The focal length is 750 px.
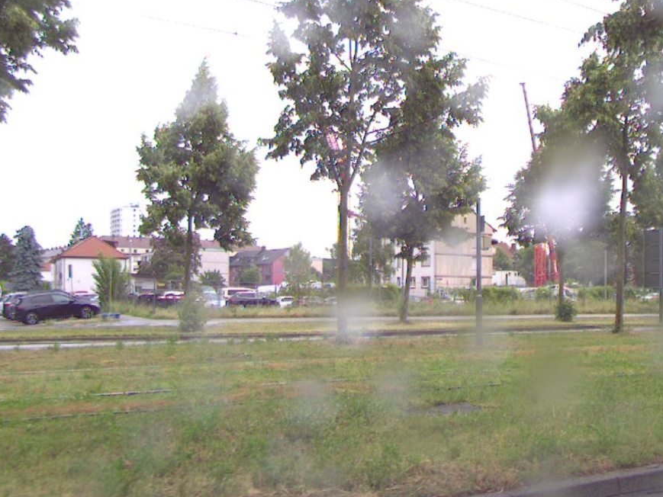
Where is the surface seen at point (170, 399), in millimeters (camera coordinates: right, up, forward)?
(-1708, -1550, 8010)

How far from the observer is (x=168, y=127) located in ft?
97.7

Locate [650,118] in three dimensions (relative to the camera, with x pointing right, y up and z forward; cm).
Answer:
(1082, 422, 2529)

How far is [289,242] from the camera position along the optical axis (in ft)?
207

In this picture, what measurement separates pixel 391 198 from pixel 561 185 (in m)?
8.80

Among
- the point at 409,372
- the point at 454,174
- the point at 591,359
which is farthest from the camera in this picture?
the point at 454,174

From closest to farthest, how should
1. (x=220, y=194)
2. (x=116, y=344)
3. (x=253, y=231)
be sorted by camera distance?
(x=116, y=344)
(x=220, y=194)
(x=253, y=231)

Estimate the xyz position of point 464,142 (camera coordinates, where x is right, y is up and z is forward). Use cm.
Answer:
(585, 447, 3298)

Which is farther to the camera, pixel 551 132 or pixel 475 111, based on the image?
pixel 551 132

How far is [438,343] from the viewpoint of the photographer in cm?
1548

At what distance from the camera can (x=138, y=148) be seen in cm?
2936

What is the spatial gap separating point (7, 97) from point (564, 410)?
43.0 feet

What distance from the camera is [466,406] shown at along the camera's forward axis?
24.9 feet

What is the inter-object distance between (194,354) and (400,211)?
21.8m

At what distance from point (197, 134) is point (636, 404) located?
23229mm

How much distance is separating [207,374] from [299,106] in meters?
10.0

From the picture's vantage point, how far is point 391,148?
68.6 feet

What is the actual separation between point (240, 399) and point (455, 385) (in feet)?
9.60

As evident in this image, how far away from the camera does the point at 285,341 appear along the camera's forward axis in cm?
1588

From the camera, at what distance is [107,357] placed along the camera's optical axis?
12.0m

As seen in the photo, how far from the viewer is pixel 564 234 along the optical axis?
40766 mm

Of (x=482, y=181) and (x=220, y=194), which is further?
(x=482, y=181)

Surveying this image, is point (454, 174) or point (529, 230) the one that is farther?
point (529, 230)
